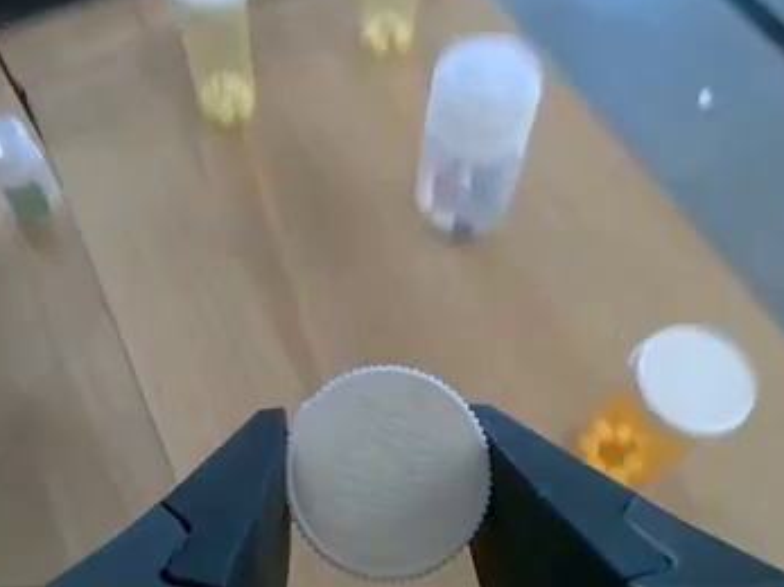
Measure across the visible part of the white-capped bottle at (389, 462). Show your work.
Physical span ≈ 2.6 cm
Edges: (389, 366), (389, 581)
Apparent span = 581 − 366 = 215 px
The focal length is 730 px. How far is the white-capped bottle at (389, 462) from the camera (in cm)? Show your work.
Distance = focal length × physical span / apparent span = 730 × 2.6 / 215 = 8.8 cm
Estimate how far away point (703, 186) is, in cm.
146.4
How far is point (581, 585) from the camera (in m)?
0.066
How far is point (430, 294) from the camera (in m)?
0.252
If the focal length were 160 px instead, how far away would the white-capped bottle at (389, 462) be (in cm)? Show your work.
Distance = focal length × physical span / apparent span = 160 × 2.6 / 215 = 1.9 cm
